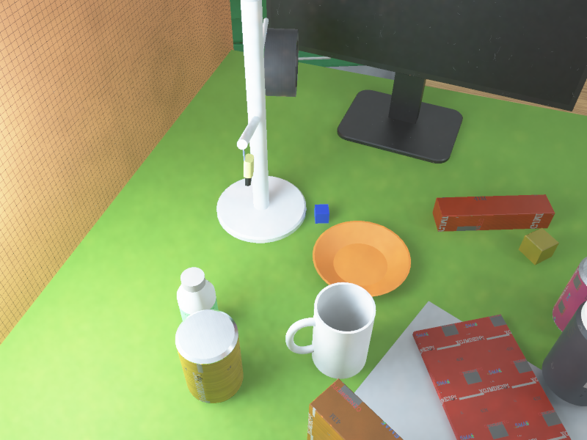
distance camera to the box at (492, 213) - 90 cm
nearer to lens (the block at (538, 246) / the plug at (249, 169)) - The plug
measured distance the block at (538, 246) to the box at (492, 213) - 9 cm
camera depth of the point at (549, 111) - 115 cm
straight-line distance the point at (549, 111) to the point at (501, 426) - 71 cm
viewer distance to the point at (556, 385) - 72 cm
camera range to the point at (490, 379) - 73 cm
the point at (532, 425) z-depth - 69 cm
